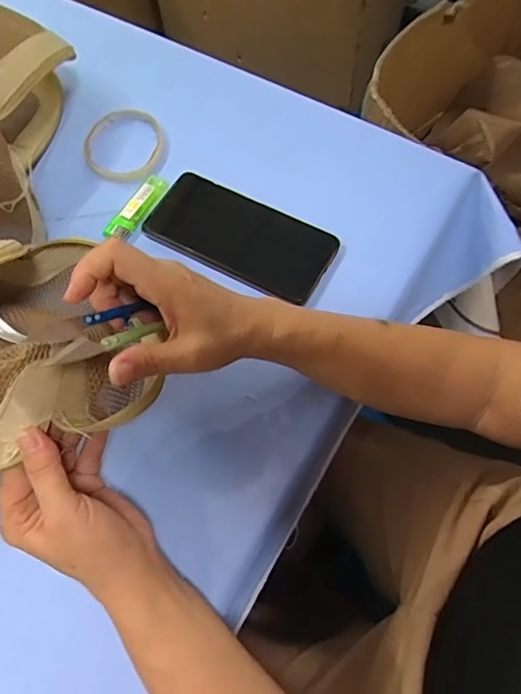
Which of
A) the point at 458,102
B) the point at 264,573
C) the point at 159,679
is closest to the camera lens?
the point at 159,679

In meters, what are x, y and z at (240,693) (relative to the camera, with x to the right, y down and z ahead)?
(-0.011, 0.202, 0.292)

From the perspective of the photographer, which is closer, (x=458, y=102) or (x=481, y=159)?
(x=481, y=159)

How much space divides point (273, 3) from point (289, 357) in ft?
3.84

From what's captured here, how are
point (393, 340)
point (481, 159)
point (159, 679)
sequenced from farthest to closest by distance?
point (481, 159) > point (393, 340) > point (159, 679)

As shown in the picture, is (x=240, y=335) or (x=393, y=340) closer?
(x=240, y=335)

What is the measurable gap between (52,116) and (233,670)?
21.16 inches

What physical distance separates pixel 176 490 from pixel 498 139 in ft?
2.00

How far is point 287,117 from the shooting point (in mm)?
544

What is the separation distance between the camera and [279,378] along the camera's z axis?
1.310ft

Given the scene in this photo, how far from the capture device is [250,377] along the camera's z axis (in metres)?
0.40

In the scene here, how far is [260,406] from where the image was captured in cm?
39.3

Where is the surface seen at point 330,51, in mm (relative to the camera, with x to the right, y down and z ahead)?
(172, -724, 1229)

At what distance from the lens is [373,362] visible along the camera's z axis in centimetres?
35.3

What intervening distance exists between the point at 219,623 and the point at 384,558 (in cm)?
28.3

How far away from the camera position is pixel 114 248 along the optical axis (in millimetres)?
285

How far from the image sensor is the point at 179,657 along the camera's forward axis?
0.944ft

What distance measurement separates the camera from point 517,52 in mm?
740

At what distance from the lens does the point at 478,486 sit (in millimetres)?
509

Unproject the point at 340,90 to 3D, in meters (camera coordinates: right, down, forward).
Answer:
(0.211, -0.679, 1.329)

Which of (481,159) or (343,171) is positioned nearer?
(343,171)

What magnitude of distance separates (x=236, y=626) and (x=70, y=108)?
0.55 meters

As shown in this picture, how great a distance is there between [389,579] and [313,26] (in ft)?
3.92
